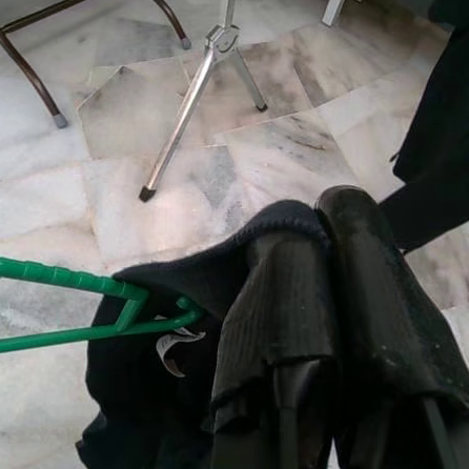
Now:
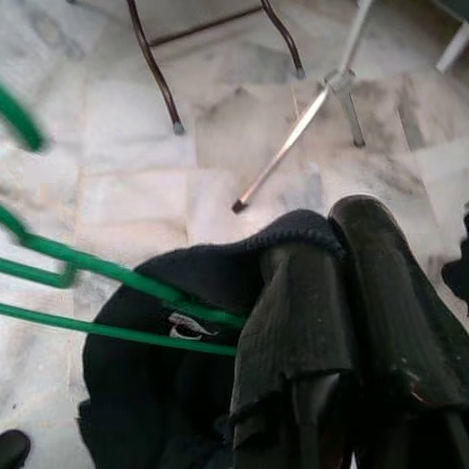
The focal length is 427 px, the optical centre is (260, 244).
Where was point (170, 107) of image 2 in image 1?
[46, 98]
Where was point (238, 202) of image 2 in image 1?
[144, 189]
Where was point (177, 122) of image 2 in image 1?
[57, 114]
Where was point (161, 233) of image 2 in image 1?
[64, 240]
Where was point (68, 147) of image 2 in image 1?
out of view
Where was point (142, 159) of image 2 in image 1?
[24, 161]
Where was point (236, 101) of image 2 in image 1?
[121, 82]
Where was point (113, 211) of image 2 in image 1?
[0, 226]
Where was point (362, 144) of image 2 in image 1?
[264, 108]
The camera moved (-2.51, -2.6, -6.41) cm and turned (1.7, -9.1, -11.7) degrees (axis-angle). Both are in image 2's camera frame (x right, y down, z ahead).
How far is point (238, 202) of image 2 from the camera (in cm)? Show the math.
Same point in image 1: (144, 189)
Lens distortion: small
With the camera's turn undone = (144, 189) rotated by (-1.7, 9.1, 11.7) degrees = (226, 188)
Disparity in y = 188 - 202 = -14 px
Pixels from centre = 188 - 244 = -56 px
Depth = (focal length * move down - pixels from centre * move ahead) / disparity = (427 * (-2.6) - (-56) * (-6.41)) / (-14) = (-1110.2 - 358.96) / (-14) = -1469.16 / (-14) = 104.9 cm
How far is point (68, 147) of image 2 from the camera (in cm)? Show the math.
Same point in image 1: out of view, so can't triangulate
Estimated depth: about 104.8 cm
